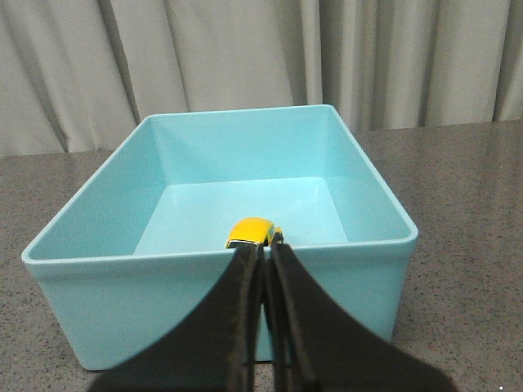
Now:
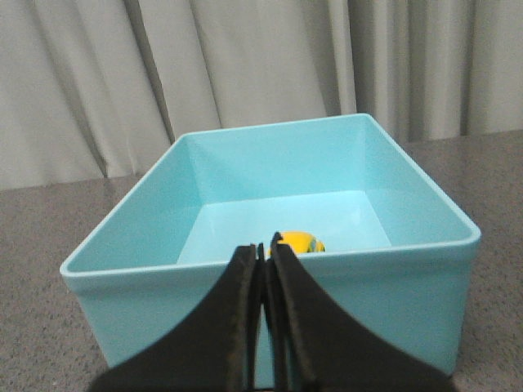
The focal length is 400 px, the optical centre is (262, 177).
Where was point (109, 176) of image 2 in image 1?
[70, 151]
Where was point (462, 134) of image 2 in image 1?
[420, 125]
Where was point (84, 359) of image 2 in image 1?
[45, 336]
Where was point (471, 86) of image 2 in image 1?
[430, 80]
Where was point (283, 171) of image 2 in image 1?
[247, 156]
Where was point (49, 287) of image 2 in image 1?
[8, 264]
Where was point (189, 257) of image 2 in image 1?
[151, 240]
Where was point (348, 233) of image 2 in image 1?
[306, 220]
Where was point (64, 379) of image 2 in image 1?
[26, 354]
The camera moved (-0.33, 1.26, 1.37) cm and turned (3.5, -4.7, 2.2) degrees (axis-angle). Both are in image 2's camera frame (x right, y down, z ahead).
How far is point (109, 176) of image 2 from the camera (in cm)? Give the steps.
In image 1: (70, 151)
Lens distortion: small
Without the rotation = (70, 151) rotated by (-3.5, 4.7, -2.2) degrees = (109, 182)
Parallax in y = 182 - 176 = 6 px, too small to triangulate
Depth ≈ 73.1 cm
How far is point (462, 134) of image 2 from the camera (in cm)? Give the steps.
In image 1: (420, 125)
Lens distortion: small
Without the rotation = (420, 125) rotated by (-3.5, 4.7, -2.2) degrees = (456, 141)
Parallax in y = 141 - 134 = 7 px, too small to triangulate
Depth ≈ 72.0 cm
